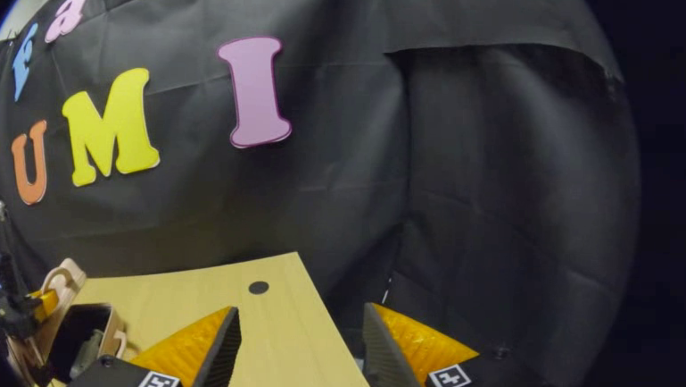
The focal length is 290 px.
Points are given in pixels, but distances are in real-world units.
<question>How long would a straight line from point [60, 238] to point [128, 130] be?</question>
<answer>~17.8 inches.</answer>
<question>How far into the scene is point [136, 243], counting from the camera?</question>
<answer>~27.0 inches.</answer>
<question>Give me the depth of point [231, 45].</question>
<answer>~25.0 inches.</answer>
